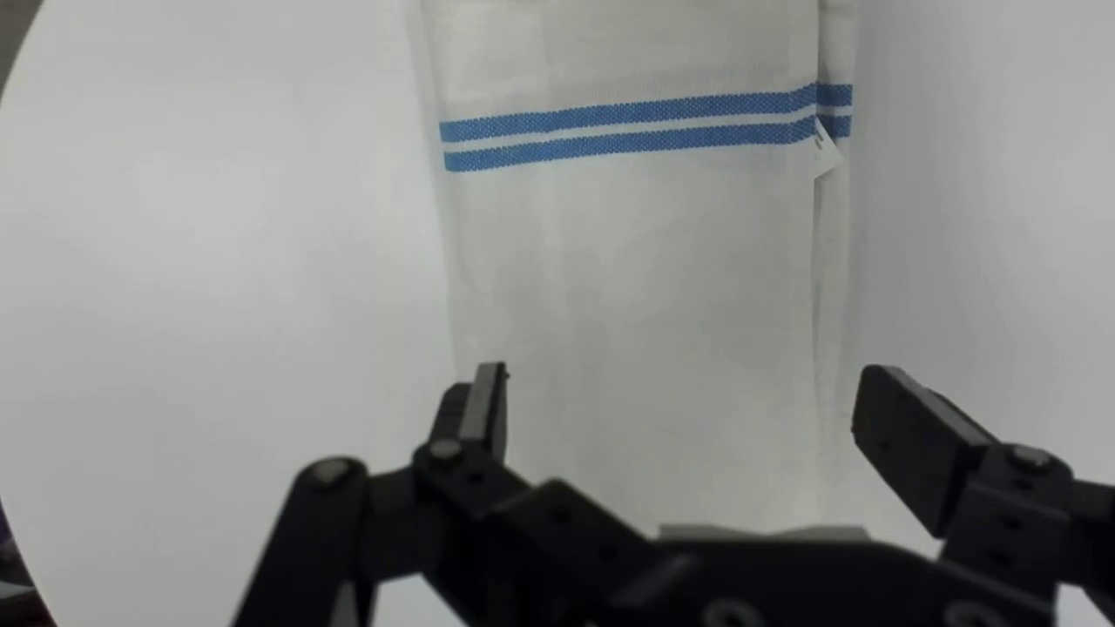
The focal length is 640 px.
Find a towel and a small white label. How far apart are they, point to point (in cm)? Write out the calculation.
Towel: at (637, 198), depth ≈ 33.7 cm
Small white label: at (830, 159), depth ≈ 31.6 cm
Gap in the image plane ≈ 9.4 cm
Depth gap = 33.7 - 31.6 = 2.1 cm
Distance = sqrt(gap in the image plane^2 + depth gap^2) = sqrt(9.4^2 + 2.1^2) = 9.6 cm
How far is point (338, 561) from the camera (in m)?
0.09
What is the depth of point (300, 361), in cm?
40.0
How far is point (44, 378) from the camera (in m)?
0.43
